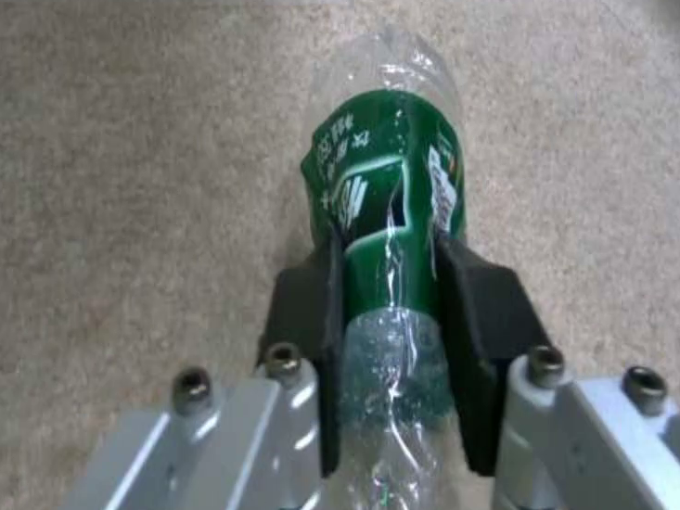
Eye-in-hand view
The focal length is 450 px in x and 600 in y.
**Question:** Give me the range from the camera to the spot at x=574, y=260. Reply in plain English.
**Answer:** Along the camera's viewing axis, the spot at x=574, y=260 is 236 millimeters out.

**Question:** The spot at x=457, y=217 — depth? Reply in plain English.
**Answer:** The camera depth at the spot at x=457, y=217 is 134 millimeters.

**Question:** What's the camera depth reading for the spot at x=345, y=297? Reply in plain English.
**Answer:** The camera sees the spot at x=345, y=297 at a depth of 116 millimeters.

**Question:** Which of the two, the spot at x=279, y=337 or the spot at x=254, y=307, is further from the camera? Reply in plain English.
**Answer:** Of the pair the spot at x=279, y=337 and the spot at x=254, y=307, the one farther out is the spot at x=254, y=307.

